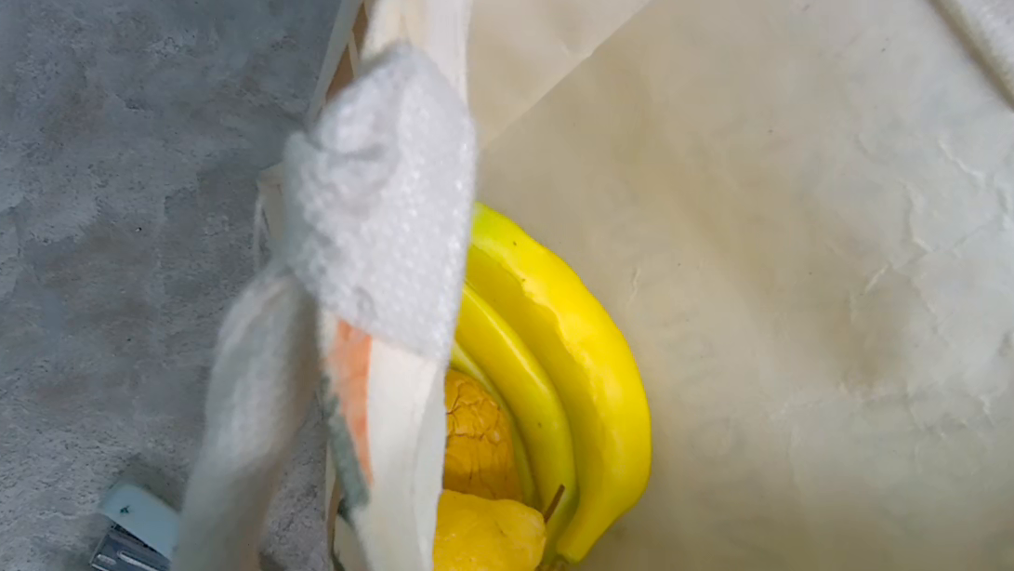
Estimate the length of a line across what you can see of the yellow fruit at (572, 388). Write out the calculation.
Real span ≈ 12.7 cm
Edges: (522, 230), (615, 520)
Span in the image = √((615 − 522)² + (520 − 230)²) = 305 px
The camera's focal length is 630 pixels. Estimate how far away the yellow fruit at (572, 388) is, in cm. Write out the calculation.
Depth = focal length × real span / span in the image = 630 × 12.7 / 305 = 26.2 cm
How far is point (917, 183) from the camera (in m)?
0.182
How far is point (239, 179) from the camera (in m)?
0.367
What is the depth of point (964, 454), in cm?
21.6
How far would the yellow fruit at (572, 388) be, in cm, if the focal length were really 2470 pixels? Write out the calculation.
Depth = focal length × real span / span in the image = 2470 × 12.7 / 305 = 102.8 cm
